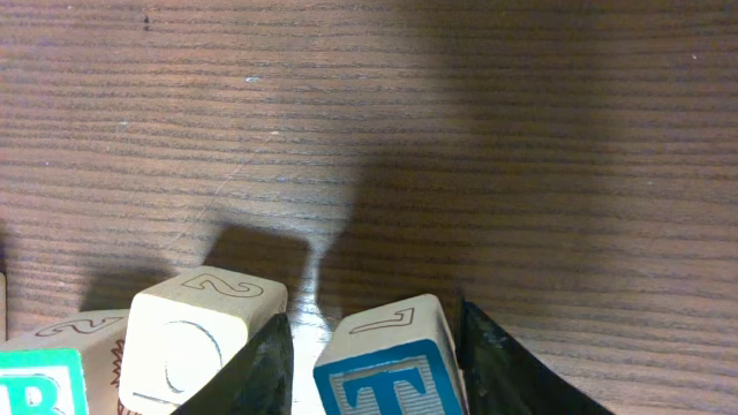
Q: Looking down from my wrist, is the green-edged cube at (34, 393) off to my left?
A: Yes
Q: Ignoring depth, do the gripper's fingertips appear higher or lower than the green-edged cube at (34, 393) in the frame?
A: Higher
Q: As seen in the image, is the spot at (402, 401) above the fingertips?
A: No
